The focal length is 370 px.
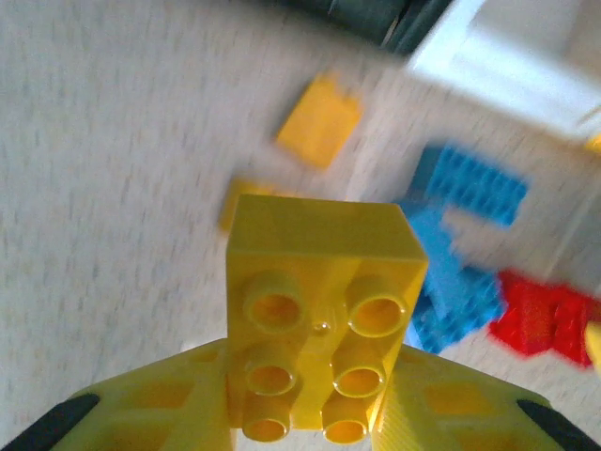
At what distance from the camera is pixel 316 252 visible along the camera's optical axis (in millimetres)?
64

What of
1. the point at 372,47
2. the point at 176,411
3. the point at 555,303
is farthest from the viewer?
the point at 555,303

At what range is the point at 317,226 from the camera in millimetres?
71

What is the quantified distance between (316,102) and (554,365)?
10.60 inches

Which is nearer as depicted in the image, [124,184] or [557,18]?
[124,184]

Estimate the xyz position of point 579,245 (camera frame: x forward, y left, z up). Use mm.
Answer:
(260, -201, -15)

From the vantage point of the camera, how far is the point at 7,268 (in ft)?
0.588

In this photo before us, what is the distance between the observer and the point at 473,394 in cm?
6.7

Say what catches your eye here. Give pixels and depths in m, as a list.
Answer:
- yellow brick (319, 310): 0.068 m

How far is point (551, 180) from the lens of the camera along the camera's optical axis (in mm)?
243

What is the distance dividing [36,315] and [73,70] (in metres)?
0.124

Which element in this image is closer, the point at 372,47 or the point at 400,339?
the point at 400,339

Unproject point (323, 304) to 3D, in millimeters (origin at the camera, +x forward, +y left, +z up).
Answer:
(68, -4, -15)

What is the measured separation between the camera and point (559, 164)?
0.794 ft

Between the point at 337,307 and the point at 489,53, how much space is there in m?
0.159

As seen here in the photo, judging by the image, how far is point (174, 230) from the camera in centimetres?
19.4

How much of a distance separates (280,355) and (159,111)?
152 millimetres

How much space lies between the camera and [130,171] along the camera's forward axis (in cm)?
18.3
